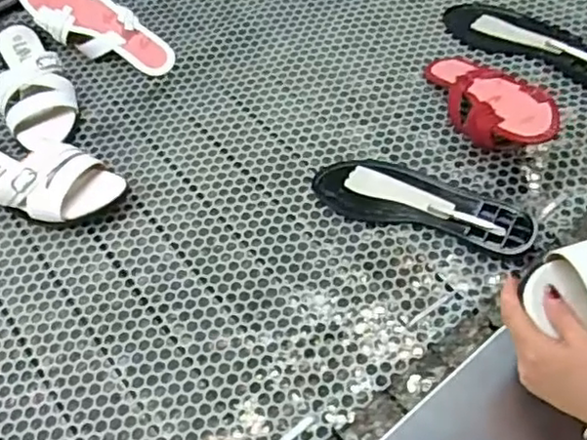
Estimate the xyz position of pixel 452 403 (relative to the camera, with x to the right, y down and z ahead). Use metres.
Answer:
(0.146, 0.169, 0.605)

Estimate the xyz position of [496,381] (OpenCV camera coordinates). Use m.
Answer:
(0.187, 0.149, 0.605)

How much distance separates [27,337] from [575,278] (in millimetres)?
560

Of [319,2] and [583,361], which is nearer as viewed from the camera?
[583,361]

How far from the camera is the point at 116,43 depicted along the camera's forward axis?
90.4 cm

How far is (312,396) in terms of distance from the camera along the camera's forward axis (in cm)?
64.7

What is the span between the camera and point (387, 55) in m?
0.914

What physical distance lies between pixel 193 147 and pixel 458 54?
15.64 inches

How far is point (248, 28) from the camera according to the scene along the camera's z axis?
0.956 m

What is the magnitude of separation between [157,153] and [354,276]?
312 mm

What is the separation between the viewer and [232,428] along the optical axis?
2.081 ft

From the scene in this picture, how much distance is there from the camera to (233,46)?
93.8 centimetres

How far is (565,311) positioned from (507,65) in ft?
1.506

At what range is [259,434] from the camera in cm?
62.9

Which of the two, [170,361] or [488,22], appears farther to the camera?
[488,22]

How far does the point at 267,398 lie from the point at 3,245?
377 mm

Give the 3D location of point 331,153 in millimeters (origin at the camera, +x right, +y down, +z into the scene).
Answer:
(48, -86, 822)

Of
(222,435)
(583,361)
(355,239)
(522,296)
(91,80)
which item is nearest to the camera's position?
(583,361)

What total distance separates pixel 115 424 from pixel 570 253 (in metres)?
0.464

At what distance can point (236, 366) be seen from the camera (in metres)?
0.669

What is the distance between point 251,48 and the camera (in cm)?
93.7

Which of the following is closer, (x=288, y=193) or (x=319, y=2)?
(x=288, y=193)

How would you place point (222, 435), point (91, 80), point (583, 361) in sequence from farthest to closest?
point (91, 80) → point (222, 435) → point (583, 361)
